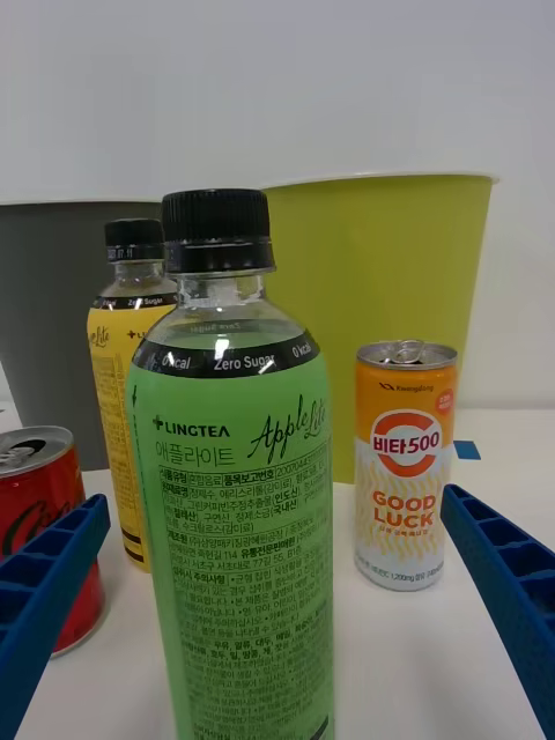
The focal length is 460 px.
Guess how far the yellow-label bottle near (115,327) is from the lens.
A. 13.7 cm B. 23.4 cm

B.

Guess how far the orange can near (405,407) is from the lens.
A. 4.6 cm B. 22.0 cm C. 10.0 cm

B.

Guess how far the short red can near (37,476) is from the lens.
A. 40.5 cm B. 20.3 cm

B.

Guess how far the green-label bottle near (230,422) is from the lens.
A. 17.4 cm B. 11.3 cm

B.

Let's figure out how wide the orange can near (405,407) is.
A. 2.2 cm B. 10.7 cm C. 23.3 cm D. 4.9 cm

D.

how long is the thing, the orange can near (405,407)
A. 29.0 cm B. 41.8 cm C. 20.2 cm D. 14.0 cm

D.

